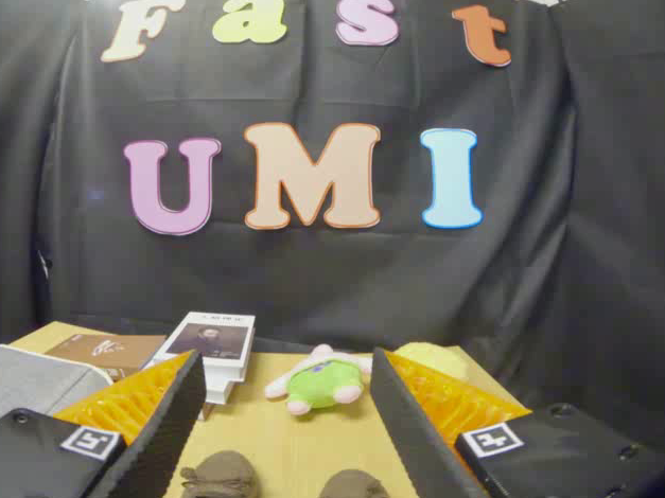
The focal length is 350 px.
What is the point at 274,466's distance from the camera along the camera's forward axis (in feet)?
1.32

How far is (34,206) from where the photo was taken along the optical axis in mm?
803

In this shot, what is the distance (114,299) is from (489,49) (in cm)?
151.7

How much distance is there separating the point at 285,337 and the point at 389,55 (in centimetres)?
99.2

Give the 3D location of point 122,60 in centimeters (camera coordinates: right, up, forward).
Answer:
(-67.2, 69.4, 81.7)

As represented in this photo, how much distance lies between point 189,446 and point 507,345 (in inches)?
35.71

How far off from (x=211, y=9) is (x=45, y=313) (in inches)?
51.58

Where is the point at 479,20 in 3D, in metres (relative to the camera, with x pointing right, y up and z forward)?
(0.534, 0.863, 0.855)

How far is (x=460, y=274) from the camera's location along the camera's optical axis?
92.1cm

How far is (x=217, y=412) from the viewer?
535 millimetres

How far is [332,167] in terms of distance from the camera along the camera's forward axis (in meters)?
0.90

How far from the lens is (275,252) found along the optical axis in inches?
36.55

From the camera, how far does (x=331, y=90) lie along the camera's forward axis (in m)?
0.87

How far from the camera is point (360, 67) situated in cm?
86.8

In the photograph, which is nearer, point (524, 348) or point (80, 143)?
point (80, 143)

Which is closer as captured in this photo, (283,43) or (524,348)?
(283,43)

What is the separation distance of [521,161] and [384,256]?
1.718 ft

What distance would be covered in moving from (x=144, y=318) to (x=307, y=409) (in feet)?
2.21

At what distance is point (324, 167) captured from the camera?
0.90 m

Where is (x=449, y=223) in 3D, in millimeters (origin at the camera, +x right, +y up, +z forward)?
(324, 77, 923)
